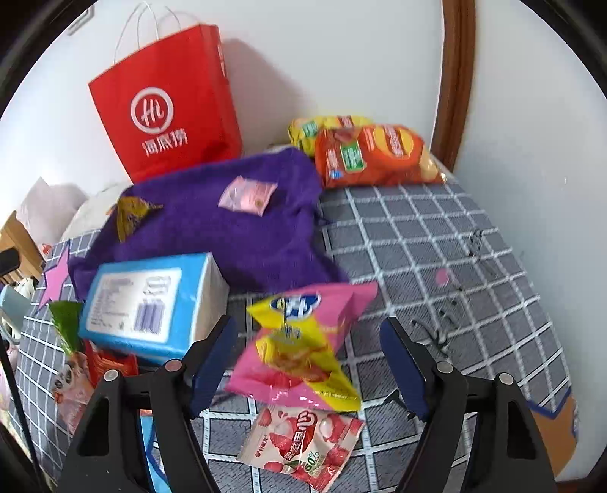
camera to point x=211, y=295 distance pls 17.2 cm
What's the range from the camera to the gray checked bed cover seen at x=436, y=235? 25.3 cm
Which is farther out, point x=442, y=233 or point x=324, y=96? point x=324, y=96
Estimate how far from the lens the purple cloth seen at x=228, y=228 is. 27.9 cm
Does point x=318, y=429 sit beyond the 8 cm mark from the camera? yes
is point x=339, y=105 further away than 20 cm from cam yes
